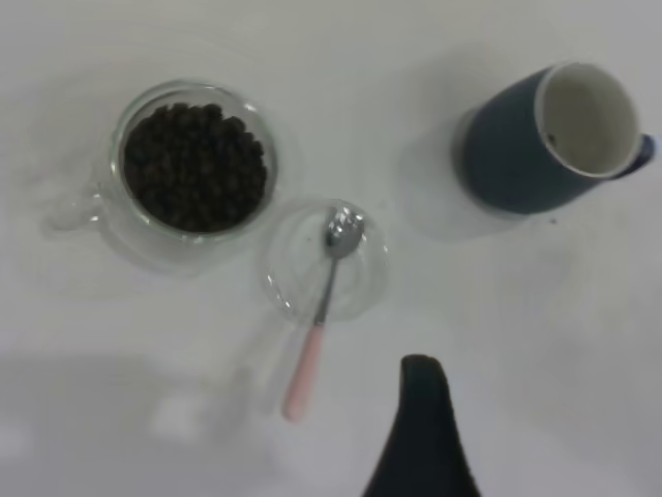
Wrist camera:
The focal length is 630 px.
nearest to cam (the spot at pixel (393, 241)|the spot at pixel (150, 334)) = The spot at pixel (150, 334)
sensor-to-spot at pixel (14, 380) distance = 353 mm
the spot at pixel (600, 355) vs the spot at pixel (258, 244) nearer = The spot at pixel (258, 244)
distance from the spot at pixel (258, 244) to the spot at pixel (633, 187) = 312 mm
